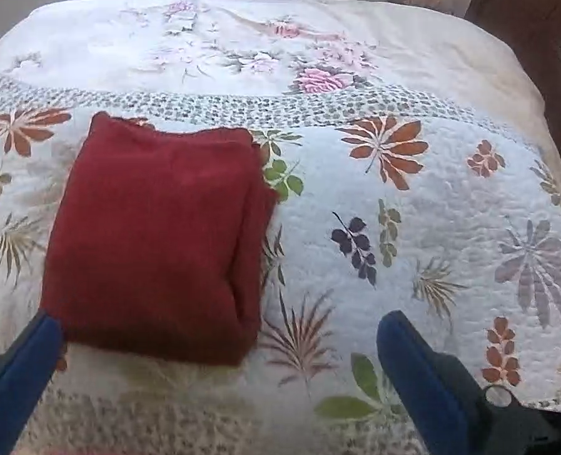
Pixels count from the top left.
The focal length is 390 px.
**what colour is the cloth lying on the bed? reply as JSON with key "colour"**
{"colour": "red"}

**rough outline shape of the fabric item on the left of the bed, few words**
roughly rectangular

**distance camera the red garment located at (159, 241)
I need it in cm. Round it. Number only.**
38

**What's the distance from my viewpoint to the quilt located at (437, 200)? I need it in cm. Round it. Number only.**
58

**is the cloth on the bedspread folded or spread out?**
It is folded up.

